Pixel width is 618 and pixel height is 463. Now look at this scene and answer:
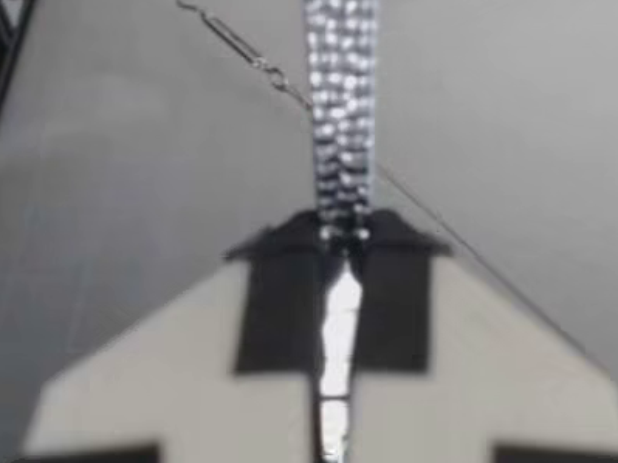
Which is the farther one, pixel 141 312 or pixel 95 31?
pixel 95 31

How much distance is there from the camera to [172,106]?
69.0cm

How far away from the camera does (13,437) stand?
1.842 ft

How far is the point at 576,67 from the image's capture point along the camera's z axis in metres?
0.699

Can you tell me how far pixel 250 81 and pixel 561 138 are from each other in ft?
0.721

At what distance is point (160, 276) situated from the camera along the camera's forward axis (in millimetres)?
617

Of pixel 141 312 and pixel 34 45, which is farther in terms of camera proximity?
pixel 34 45

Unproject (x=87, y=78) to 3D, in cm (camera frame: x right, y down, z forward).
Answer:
(-15.6, -10.8, 70.3)

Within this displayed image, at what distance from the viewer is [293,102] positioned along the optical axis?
2.265 feet

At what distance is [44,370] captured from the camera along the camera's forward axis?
0.584 metres

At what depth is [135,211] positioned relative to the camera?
0.642 meters

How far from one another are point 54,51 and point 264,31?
0.495ft

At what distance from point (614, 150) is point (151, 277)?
1.041 feet

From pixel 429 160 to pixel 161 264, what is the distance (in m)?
0.189

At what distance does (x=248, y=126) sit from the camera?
0.680 meters

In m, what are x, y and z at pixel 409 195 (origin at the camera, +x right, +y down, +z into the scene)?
(0.065, -0.023, 0.642)

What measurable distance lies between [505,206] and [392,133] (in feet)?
0.303

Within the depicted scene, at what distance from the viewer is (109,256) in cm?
62.5

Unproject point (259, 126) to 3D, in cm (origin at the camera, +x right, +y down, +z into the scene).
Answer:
(-3.4, -7.2, 68.0)

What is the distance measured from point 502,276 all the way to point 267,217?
15.4cm
